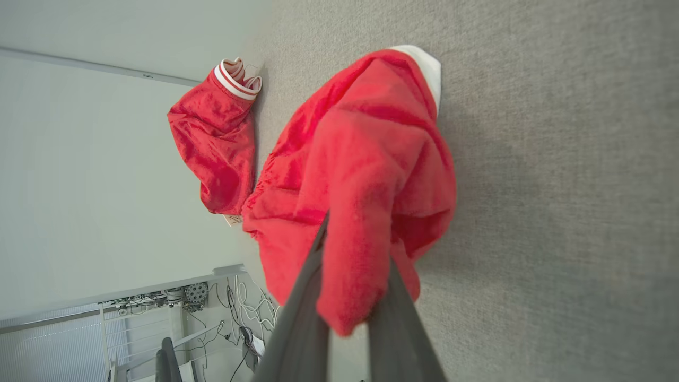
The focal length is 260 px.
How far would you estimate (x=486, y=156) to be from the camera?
0.368 feet

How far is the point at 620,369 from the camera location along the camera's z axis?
3.36 inches

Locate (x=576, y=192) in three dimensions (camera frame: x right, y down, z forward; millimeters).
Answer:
(86, 1, 91)

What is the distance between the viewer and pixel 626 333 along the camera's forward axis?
0.274 ft

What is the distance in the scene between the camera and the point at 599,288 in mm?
88

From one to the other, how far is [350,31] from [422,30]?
0.058 metres

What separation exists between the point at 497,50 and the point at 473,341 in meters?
0.133

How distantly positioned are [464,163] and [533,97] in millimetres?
36

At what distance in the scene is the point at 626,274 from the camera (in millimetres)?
82

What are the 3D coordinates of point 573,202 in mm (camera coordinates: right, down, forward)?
(85, 4, 92)

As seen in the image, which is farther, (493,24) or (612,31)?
(493,24)

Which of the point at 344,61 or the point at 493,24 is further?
the point at 344,61

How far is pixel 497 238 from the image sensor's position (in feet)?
0.366

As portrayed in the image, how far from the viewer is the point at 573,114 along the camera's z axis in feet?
0.295

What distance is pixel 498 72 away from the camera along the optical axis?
10.7cm

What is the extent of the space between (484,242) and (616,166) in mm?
53

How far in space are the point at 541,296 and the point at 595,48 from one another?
9.3cm

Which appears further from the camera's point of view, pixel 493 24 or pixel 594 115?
pixel 493 24

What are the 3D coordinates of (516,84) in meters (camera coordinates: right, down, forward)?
(0.071, -0.042, 0.102)

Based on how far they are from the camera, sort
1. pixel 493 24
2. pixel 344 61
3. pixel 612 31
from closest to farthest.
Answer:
pixel 612 31, pixel 493 24, pixel 344 61

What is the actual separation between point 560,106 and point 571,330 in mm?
84

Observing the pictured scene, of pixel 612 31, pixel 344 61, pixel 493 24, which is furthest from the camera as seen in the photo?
pixel 344 61

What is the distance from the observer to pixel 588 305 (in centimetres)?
9.1
